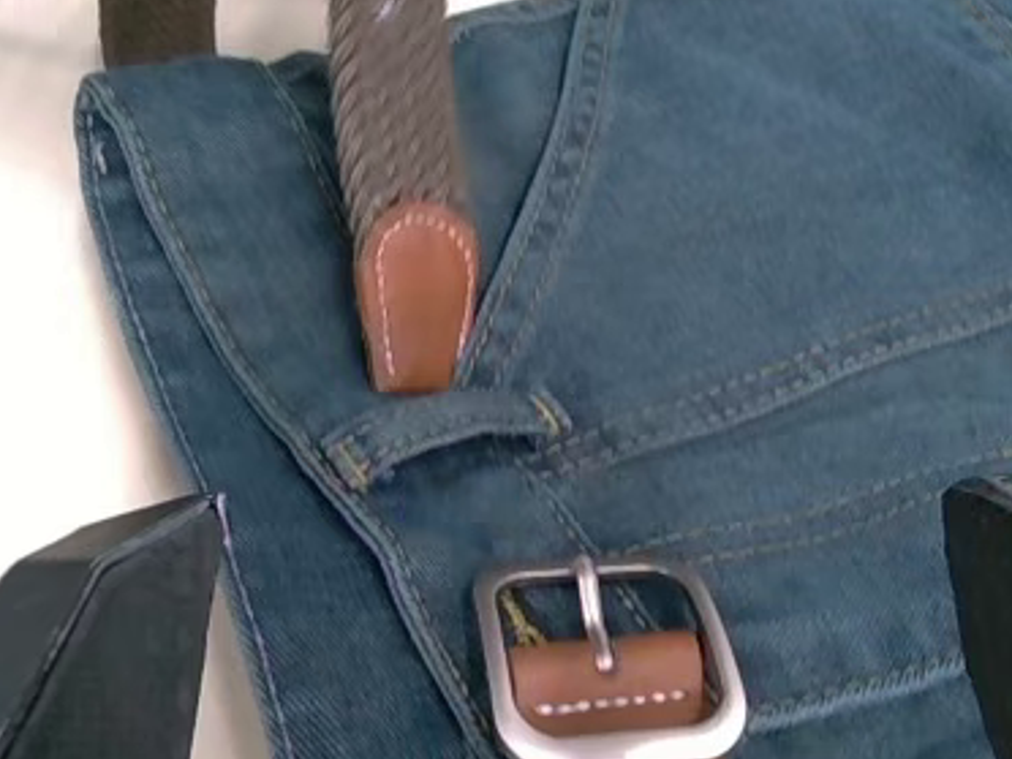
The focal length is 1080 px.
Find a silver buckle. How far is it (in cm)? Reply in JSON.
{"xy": [550, 757], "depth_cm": 15.7}
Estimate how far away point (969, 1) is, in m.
0.301
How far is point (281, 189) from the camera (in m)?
0.227
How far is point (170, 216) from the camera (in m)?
0.217
